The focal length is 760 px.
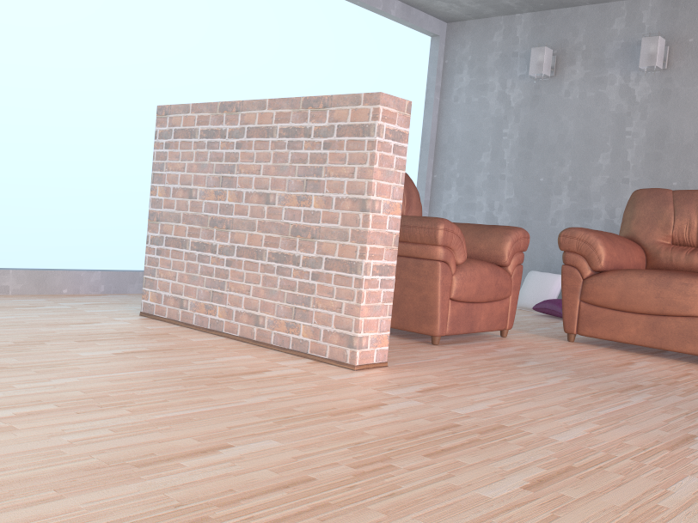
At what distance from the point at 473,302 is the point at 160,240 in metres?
1.62

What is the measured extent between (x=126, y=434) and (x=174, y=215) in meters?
1.97

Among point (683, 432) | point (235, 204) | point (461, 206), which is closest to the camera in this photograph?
point (683, 432)

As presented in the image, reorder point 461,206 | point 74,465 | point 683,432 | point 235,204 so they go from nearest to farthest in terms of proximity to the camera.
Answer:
point 74,465
point 683,432
point 235,204
point 461,206

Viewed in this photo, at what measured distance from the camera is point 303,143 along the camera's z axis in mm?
3109

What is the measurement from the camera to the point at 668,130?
5754 millimetres

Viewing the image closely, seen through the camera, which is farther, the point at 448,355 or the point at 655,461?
the point at 448,355

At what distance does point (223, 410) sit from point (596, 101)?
489 centimetres

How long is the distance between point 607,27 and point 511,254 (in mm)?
2834

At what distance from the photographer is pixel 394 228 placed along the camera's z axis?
3010 millimetres

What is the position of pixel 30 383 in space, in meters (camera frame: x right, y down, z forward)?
(-0.94, 0.36, 2.21)

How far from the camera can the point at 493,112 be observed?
263 inches

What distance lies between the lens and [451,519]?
1.49 metres

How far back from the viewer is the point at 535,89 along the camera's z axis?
21.1 feet

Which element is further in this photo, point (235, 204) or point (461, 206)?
point (461, 206)

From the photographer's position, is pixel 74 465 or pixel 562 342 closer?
pixel 74 465

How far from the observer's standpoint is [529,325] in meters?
5.08

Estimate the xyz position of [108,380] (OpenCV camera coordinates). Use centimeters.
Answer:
(-75, 37, 236)

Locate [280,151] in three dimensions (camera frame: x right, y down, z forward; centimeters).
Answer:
(-29, -46, 319)

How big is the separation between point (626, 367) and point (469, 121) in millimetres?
3638

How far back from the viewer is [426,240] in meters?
3.68

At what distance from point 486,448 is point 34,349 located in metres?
1.66

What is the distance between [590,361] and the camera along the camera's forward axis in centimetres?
371
